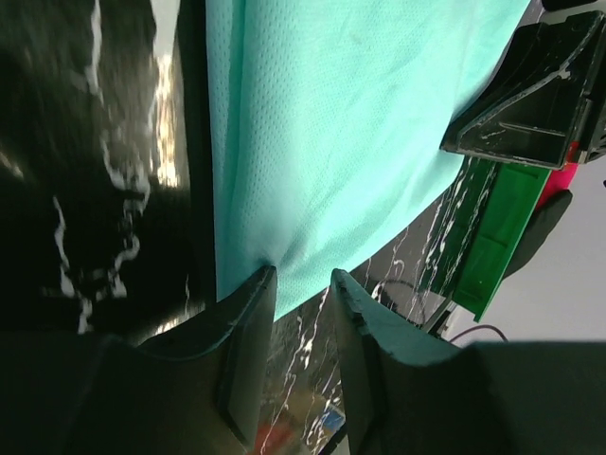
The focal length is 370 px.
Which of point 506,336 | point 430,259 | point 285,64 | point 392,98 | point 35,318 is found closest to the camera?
point 35,318

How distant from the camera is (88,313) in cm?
9.7

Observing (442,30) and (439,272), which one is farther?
(439,272)

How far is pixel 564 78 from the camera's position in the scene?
24.3 cm

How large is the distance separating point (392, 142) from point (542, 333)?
861 mm

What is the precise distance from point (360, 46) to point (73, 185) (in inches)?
4.30

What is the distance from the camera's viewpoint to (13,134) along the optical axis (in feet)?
0.226

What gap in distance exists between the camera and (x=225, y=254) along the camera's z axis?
128 mm

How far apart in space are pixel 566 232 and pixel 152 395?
882 millimetres

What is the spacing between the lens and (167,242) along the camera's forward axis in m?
0.108

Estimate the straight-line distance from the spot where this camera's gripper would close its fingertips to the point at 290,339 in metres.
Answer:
0.069

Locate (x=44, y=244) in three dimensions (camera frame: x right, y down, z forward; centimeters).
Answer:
(-5.8, 0.3, 8.1)

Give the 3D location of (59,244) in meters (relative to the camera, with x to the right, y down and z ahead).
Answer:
(-0.056, 0.003, 0.084)

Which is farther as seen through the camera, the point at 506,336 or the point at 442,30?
the point at 506,336

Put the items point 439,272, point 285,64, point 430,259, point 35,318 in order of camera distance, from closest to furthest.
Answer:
point 35,318
point 285,64
point 430,259
point 439,272

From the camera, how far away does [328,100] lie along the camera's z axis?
0.449 feet

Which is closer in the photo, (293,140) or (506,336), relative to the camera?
(293,140)

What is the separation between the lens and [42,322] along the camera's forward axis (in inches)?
3.46

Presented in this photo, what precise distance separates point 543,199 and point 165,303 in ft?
2.151

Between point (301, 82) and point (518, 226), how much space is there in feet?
1.714

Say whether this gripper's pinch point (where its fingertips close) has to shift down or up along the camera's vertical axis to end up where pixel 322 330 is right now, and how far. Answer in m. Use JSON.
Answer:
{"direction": "down", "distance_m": 0.044}

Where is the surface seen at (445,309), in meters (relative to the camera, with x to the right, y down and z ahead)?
(0.270, 0.150, 0.703)

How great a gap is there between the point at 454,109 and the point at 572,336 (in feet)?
2.634

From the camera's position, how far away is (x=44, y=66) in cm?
6.8

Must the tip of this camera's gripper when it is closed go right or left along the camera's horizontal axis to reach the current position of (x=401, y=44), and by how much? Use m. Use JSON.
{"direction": "right", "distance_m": 0.043}

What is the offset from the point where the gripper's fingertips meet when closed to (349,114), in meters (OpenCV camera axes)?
(0.021, -0.068, 0.003)

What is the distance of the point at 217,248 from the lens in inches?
4.98
